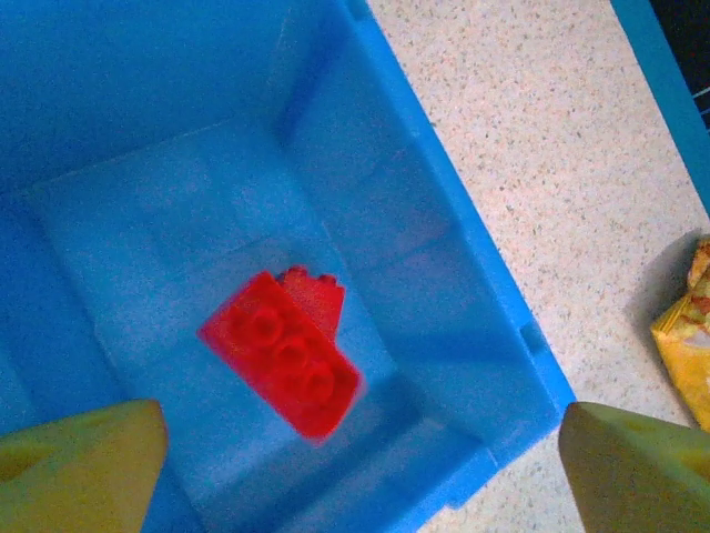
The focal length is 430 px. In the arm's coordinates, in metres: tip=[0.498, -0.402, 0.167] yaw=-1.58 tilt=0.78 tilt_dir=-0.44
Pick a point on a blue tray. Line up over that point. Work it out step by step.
Blue tray: pixel (193, 147)
Spot straight below the gripper: (279, 397)
Error right in the picture ≈ -0.041 m
Error up in the picture ≈ 0.125 m
Picture right, in the arm's axes = (cos(yaw), sin(yaw)) = (cos(-1.58), sin(-1.58)) = (-0.009, -1.000)
Picture up, in the arm's axes = (-sin(yaw), cos(yaw)) = (1.000, -0.009)
Move = error right · picture right + error up · picture up = -0.041 · (-0.009, -1.000) + 0.125 · (1.000, -0.009) = (0.125, 0.040) m
New position = tip + move = (0.498, -0.402) + (0.125, 0.040) = (0.623, -0.362) m
Length of the move = √(0.125² + 0.040²) = 0.131 m
Lined up before the move (within 0.02 m)? 0.131 ≥ 0.02, so no
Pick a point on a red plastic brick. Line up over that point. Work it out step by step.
Red plastic brick: pixel (260, 332)
Spot straight below the gripper: (279, 397)
Error right in the picture ≈ -0.009 m
Error up in the picture ≈ 0.025 m
Picture right, in the arm's axes = (cos(yaw), sin(yaw)) = (cos(-1.58), sin(-1.58)) = (-0.009, -1.000)
Picture up, in the arm's axes = (-sin(yaw), cos(yaw)) = (1.000, -0.009)
Move = error right · picture right + error up · picture up = -0.009 · (-0.009, -1.000) + 0.025 · (1.000, -0.009) = (0.025, 0.009) m
New position = tip + move = (0.498, -0.402) + (0.025, 0.009) = (0.523, -0.393) m
Length of the move = √(0.025² + 0.009²) = 0.027 m
Lined up before the move (within 0.02 m)? 0.027 ≥ 0.02, so no
